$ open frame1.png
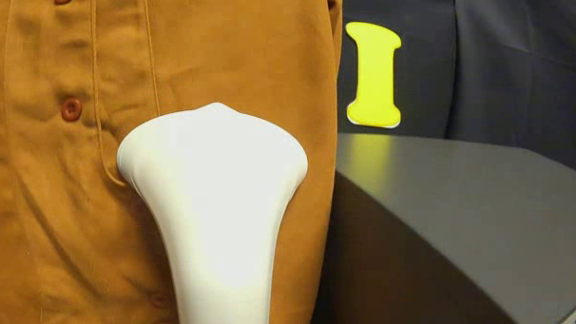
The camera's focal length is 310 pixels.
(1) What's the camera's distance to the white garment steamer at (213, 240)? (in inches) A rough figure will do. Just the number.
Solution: 4
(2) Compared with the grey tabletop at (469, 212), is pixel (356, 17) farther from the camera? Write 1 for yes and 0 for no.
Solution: 1
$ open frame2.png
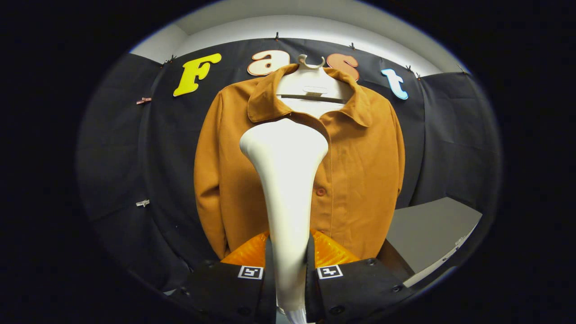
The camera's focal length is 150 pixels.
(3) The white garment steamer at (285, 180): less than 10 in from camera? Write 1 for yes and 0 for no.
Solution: 1
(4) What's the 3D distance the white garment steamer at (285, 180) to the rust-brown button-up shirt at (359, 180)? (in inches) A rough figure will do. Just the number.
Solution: 7
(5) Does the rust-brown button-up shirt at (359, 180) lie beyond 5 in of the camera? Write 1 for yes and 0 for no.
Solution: 1
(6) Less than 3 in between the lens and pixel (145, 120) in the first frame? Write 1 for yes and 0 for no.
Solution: 0
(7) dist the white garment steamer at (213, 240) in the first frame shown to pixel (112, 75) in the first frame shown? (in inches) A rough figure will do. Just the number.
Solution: 5
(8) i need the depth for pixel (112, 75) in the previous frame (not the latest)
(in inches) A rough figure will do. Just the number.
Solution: 6
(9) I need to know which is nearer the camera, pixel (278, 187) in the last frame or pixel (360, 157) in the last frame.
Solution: pixel (278, 187) in the last frame
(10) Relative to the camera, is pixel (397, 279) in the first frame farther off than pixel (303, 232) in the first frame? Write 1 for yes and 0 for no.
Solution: 0
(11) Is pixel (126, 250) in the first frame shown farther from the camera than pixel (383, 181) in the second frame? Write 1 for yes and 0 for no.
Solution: 0
